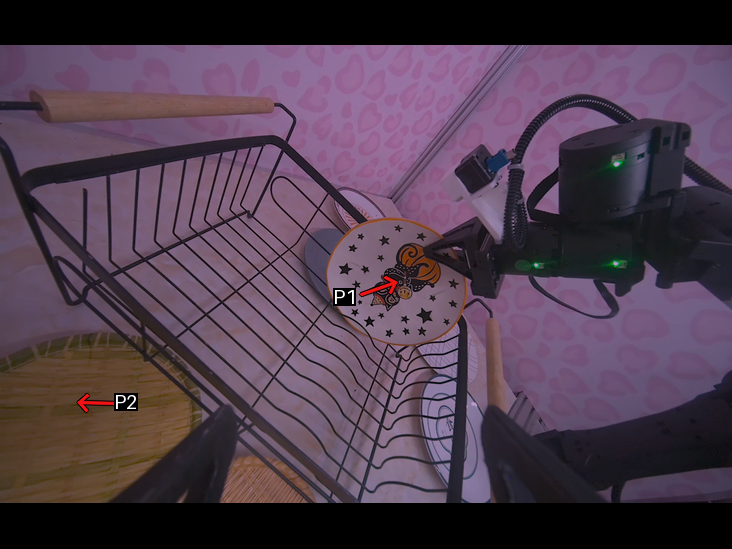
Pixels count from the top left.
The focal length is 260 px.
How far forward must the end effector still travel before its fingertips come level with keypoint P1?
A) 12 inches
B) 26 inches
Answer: A
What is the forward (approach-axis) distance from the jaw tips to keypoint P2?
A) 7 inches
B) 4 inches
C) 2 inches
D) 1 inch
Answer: B
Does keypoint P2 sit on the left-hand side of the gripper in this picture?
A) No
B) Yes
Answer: B
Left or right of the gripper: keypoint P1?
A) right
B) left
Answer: A
